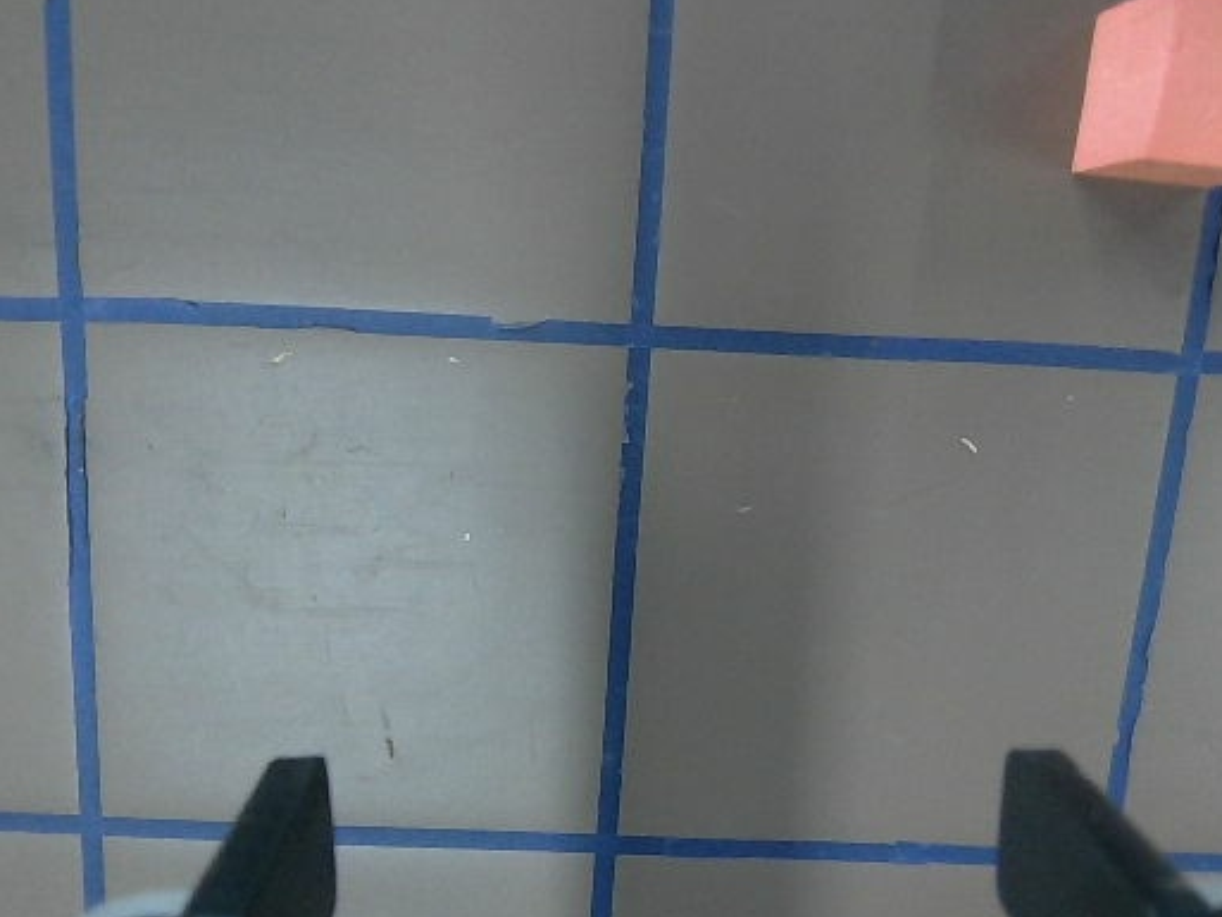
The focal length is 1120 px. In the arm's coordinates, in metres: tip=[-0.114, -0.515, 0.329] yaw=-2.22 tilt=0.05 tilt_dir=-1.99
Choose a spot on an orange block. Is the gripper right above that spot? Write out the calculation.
Orange block: pixel (1201, 67)
Spot straight below the gripper: (593, 448)
Error right in the picture ≈ 0.219 m
Error up in the picture ≈ 0.143 m
Picture right, in the arm's axes = (cos(yaw), sin(yaw)) = (cos(-2.22), sin(-2.22)) = (-0.605, -0.797)
Picture up, in the arm's axes = (-sin(yaw), cos(yaw)) = (0.797, -0.605)
Move = error right * picture right + error up * picture up = 0.219 * (-0.605, -0.797) + 0.143 * (0.797, -0.605) = (-0.019, -0.261) m
New position = tip + move = (-0.114, -0.515) + (-0.019, -0.261) = (-0.133, -0.776) m
Distance to move = sqrt((-0.019)^2 + (-0.261)^2) = 0.262 m
Lined up (within 0.02 m)? 0.262 >= 0.02, so no
